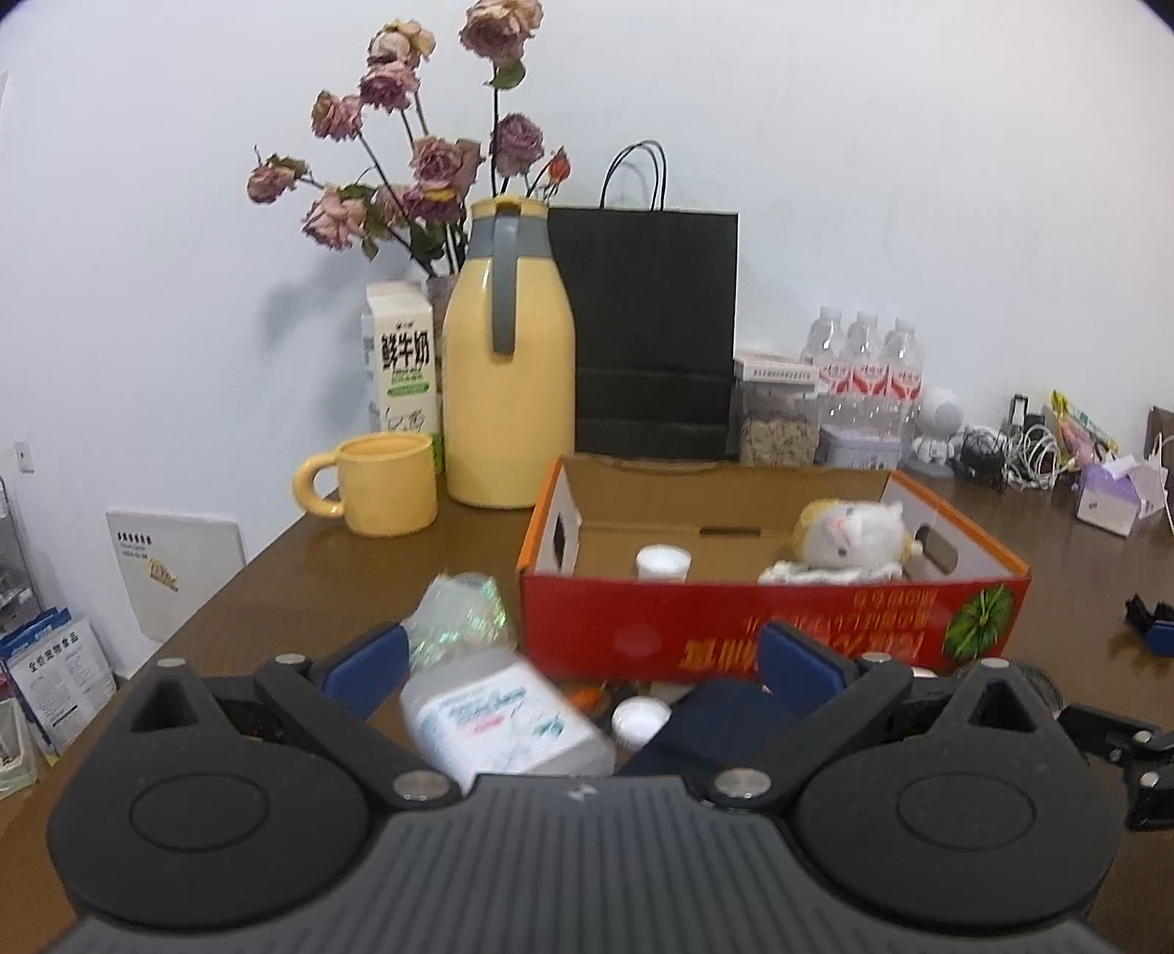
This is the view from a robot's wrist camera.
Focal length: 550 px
Switching sharp focus from the white bottle seen at (478, 713) to the yellow jug, should the focus distance move farther or nearer?
(A) nearer
(B) farther
Answer: (B)
Is the sign of range_to(the yellow jug) minus range_to(the white bottle seen at (478, 713)) negative or positive?
(A) negative
(B) positive
Answer: (B)
